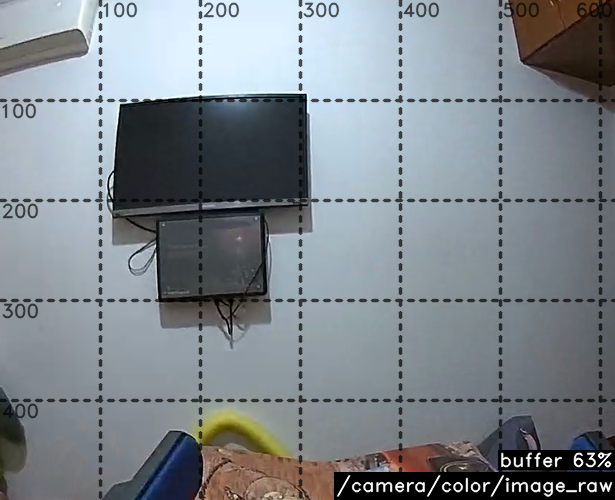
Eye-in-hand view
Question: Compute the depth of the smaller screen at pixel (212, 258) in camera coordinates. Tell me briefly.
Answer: The smaller screen at pixel (212, 258) sits about 1.51 m away.

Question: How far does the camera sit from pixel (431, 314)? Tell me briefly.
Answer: I'd say 1.66 m.

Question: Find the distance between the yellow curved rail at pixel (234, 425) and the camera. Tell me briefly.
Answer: 1.49 m, roughly.

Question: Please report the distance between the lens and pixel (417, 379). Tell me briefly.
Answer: I'd estimate 1.63 m.

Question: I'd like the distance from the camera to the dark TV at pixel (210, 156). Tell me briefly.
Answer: It's roughly 1.54 m from the lens.

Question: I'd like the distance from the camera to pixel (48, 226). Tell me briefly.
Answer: Around 1.51 m.

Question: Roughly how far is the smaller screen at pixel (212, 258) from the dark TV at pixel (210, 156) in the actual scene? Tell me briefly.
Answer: Just about 0.37 m.

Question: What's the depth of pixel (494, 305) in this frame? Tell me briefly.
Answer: That's 1.71 m.

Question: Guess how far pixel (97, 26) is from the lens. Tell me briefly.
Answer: Roughly 1.60 m from the viewpoint.

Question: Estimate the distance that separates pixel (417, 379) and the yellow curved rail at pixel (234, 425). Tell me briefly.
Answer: Roughly 0.72 m.

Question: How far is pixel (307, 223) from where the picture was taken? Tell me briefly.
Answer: Somewhere near 1.64 m.

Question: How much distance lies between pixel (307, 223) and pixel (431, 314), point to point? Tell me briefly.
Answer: Looks like 0.60 m.

